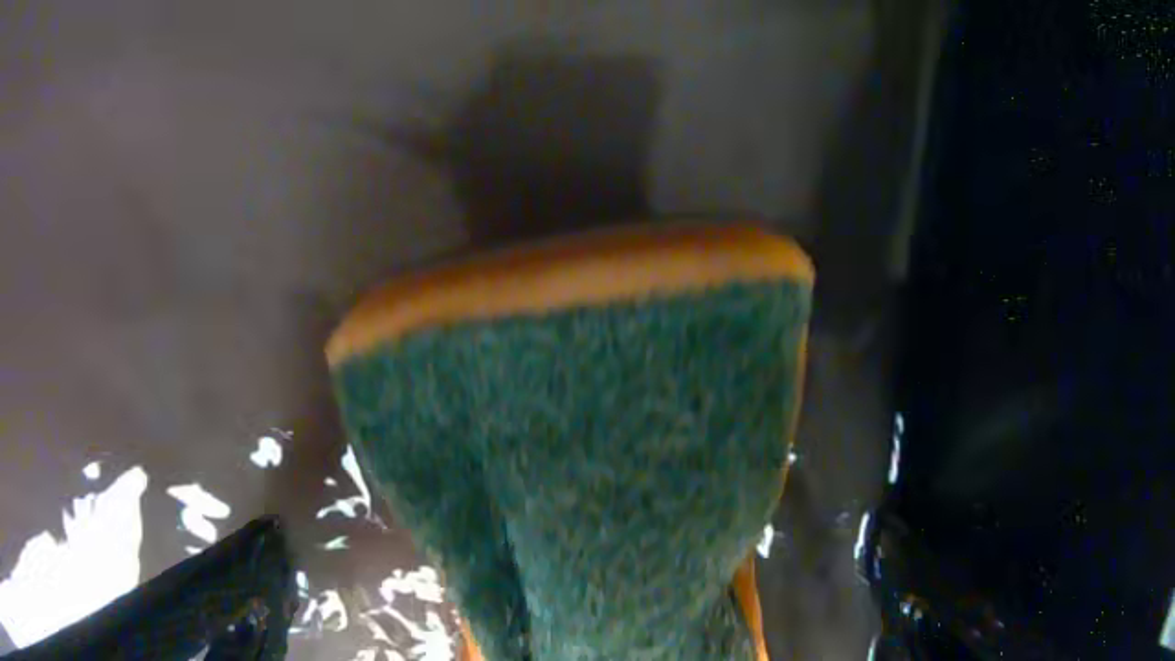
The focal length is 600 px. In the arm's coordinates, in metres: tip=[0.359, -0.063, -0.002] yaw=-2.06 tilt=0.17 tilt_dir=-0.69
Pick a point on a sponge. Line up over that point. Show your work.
Sponge: at (570, 369)
Going straight down, the gripper lands at: (585, 537)
Offset right in the image ≈ -0.003 m
Offset up in the image ≈ 0.039 m
Image right, in the arm's axes = (cos(yaw), sin(yaw)) = (cos(-2.06), sin(-2.06)) = (-0.470, -0.883)
Image up, in the arm's axes = (-sin(yaw), cos(yaw)) = (0.883, -0.470)
Move = offset right * image right + offset up * image up = -0.003 * (-0.470, -0.883) + 0.039 * (0.883, -0.470) = (0.036, -0.016) m
Target = tip + move = (0.359, -0.063) + (0.036, -0.016) = (0.395, -0.079) m
Distance to move = sqrt(0.036^2 + (-0.016)^2) = 0.039 m
Lined up already (within 0.02 m)? 0.039 >= 0.02, so no
